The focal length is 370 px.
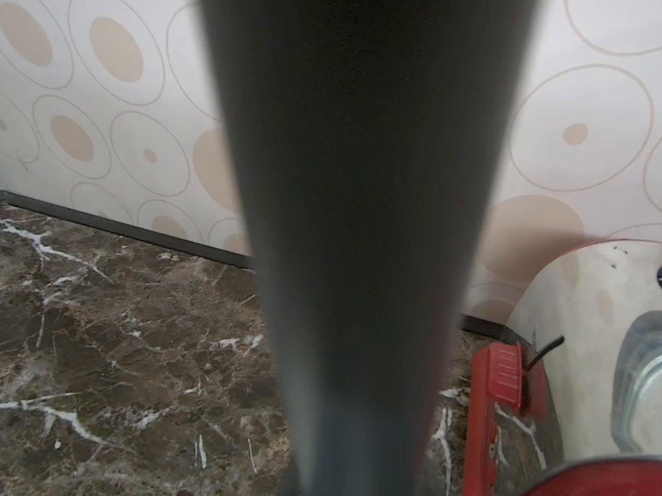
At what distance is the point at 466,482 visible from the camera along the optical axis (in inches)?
10.72

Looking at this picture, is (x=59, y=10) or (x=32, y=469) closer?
(x=32, y=469)

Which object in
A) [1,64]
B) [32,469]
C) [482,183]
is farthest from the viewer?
[1,64]

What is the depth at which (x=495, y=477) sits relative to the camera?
0.795 feet

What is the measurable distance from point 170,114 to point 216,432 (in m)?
0.31

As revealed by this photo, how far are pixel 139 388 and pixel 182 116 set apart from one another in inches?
10.42

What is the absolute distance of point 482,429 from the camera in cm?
28.6

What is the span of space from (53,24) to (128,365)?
333mm

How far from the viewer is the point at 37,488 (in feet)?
0.98

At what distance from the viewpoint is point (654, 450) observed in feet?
0.47

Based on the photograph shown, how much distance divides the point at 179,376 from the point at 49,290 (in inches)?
7.88

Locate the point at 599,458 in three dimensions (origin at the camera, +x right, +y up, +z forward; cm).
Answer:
(11.9, -8.7, 15.3)

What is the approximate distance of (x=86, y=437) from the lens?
0.33m

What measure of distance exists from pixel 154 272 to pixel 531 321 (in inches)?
16.26

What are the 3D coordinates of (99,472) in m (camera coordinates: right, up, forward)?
(-0.183, -0.167, 0.308)

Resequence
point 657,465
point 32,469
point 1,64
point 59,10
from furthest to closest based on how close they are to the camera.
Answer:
point 1,64 → point 59,10 → point 32,469 → point 657,465

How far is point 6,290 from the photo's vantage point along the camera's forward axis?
43.9 centimetres

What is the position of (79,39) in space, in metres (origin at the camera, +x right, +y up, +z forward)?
(-0.257, 0.201, 0.397)

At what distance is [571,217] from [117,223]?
569 millimetres

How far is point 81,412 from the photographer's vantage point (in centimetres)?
34.2

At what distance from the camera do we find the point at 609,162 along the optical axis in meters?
0.29

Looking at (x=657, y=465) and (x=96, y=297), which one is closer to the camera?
(x=657, y=465)

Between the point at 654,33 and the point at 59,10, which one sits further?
the point at 59,10
